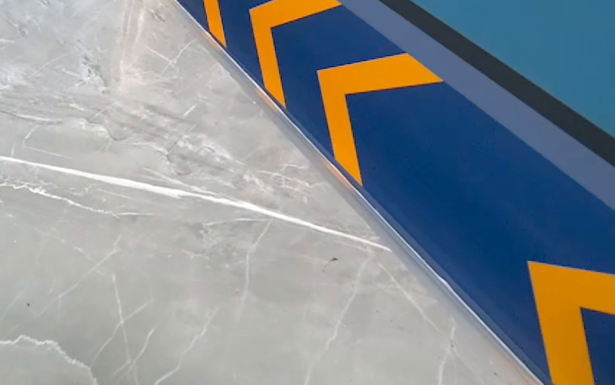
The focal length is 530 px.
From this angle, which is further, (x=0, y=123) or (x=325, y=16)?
(x=325, y=16)

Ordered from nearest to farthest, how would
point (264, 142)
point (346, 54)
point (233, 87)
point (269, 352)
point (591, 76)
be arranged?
point (269, 352) < point (591, 76) < point (264, 142) < point (233, 87) < point (346, 54)

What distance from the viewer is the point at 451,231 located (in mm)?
372

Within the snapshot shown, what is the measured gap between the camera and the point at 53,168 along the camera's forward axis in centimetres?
25.0

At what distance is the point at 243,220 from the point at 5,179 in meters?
0.123

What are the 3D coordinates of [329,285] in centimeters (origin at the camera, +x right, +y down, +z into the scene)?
(0.7, 4.0, 27.7)

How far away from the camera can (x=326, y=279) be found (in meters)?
0.278

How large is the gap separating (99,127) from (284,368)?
0.490 feet

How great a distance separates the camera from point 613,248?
1.043 ft

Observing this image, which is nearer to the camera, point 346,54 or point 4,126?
point 4,126

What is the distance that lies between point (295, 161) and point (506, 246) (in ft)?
0.391

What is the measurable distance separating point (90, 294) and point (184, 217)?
0.213 feet

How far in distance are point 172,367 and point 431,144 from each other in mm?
215

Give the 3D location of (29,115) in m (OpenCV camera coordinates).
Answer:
(-0.152, -0.039, 0.266)

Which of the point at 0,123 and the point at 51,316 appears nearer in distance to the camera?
the point at 51,316

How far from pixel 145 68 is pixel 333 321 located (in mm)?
184

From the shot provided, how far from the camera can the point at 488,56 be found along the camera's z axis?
328 mm

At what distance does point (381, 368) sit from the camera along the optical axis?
10.21 inches

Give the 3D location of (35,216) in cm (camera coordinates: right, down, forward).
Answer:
(-12.5, 1.3, 22.8)

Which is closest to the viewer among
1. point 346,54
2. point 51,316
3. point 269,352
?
point 51,316

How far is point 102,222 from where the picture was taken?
0.242 meters

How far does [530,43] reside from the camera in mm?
314

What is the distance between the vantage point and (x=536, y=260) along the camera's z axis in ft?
1.126
